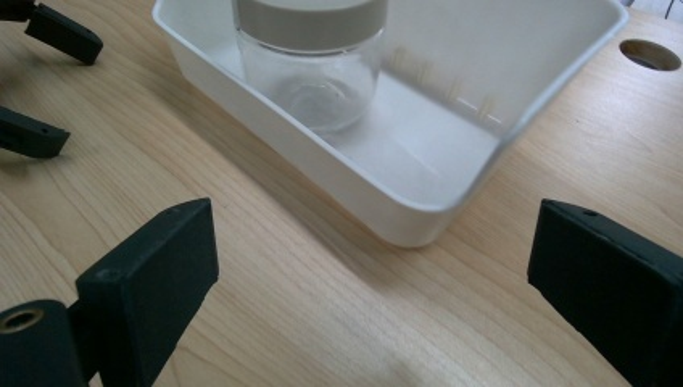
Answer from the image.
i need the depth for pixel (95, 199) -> 7.7 in.
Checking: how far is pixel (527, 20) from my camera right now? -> 7.7 in.
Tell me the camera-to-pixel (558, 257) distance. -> 3.3 in.
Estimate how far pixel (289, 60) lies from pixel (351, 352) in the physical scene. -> 5.4 in.
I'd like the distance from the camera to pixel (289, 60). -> 6.5 in.
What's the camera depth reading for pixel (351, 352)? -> 6.0 in.
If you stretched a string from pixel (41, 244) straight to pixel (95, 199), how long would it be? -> 1.3 in.
